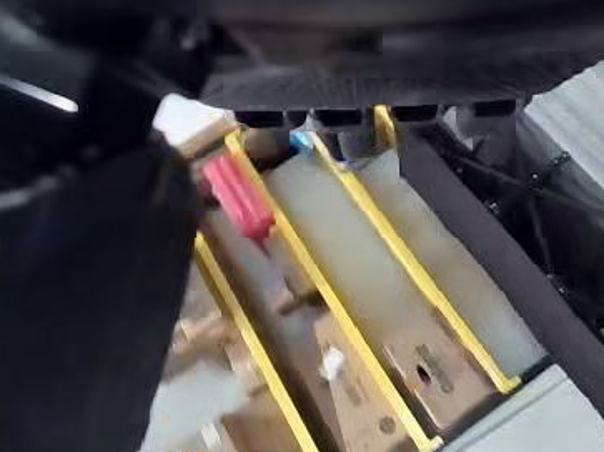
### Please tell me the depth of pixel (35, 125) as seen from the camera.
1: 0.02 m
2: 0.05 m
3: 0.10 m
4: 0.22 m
2: 0.05 m

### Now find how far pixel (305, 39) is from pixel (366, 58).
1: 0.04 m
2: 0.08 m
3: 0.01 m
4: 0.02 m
3: 0.01 m

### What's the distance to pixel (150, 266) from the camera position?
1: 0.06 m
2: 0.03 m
1: 0.06 m

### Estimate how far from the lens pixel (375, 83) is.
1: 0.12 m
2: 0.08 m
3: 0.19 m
2: 0.08 m

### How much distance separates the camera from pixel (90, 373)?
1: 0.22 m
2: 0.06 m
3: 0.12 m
2: 0.06 m

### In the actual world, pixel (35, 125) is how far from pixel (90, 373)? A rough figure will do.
0.03 m

